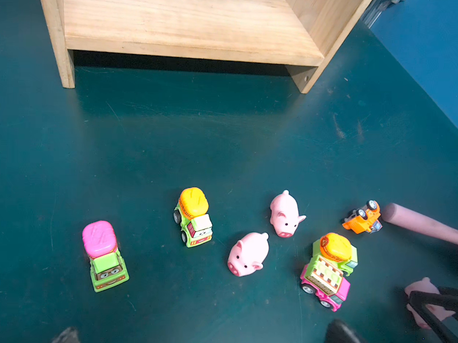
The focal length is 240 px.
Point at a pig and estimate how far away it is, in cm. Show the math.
Position in the image: (286, 219)
Edges: (271, 224), (297, 207)
Size in the image = √((297 − 271)² + (224 − 207)²) = 31 px
Physical size ≈ 3.4 cm
Depth = focal length × physical size / size in the image = 240 × 3.4 / 31 = 26.3 cm
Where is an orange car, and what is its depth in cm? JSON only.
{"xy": [361, 220], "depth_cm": 31.0}
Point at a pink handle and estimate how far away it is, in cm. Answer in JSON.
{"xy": [400, 216], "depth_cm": 33.4}
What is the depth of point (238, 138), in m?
0.350
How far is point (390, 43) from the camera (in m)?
0.664
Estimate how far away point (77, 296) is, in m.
0.211
